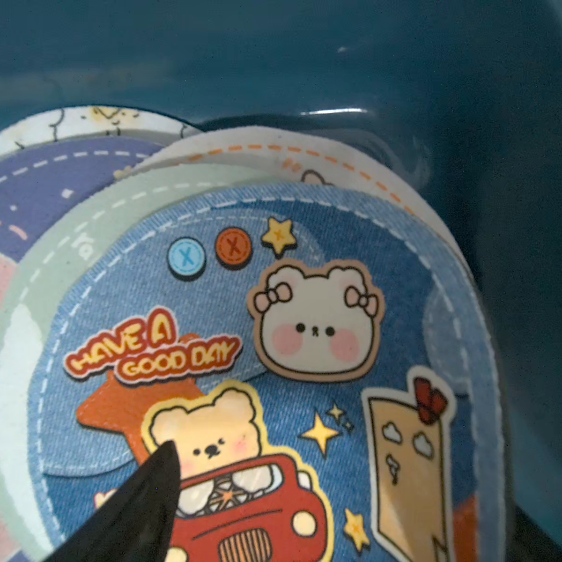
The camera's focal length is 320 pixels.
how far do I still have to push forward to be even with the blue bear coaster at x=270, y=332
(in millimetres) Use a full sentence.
To be level with the blue bear coaster at x=270, y=332, the gripper must still advance 36mm.

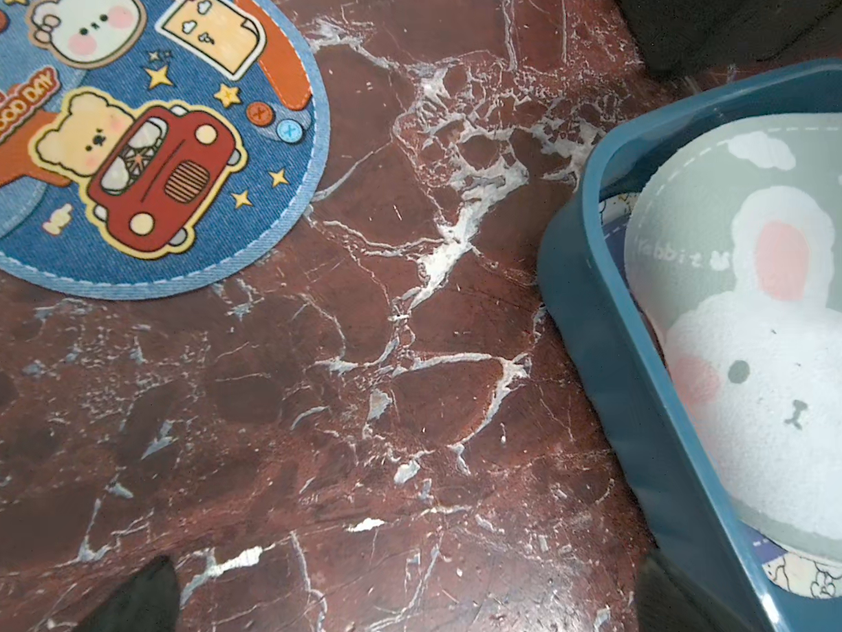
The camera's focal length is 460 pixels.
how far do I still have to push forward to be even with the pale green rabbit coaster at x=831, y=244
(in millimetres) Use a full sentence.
To be level with the pale green rabbit coaster at x=831, y=244, the gripper must still advance 123mm.

